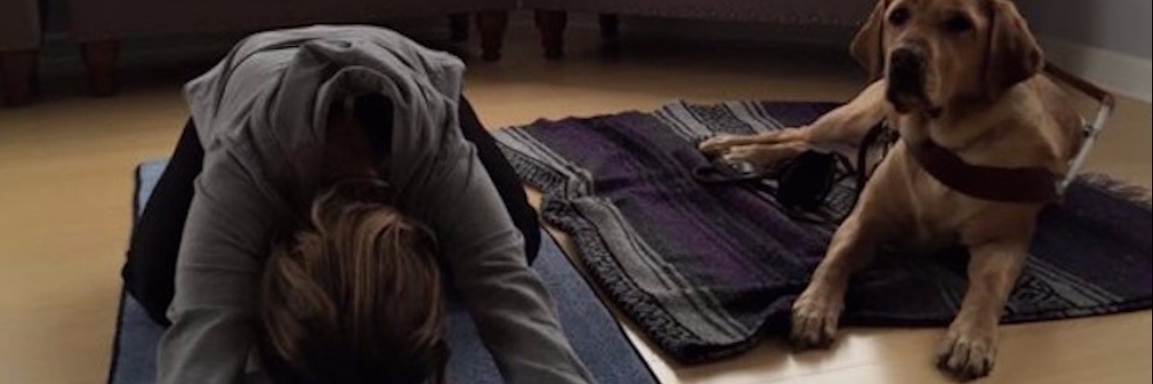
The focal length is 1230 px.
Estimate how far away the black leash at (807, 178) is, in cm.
226.0
